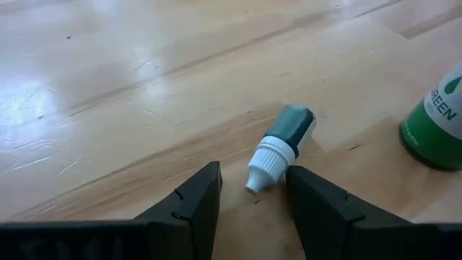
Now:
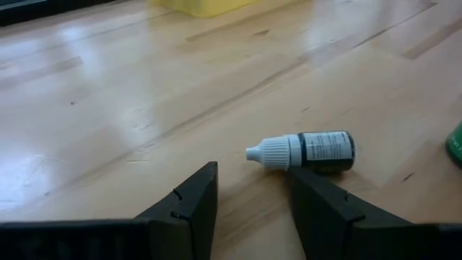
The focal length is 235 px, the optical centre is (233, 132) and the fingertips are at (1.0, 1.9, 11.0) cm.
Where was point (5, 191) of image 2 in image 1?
[3, 111]
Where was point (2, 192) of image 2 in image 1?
[1, 111]
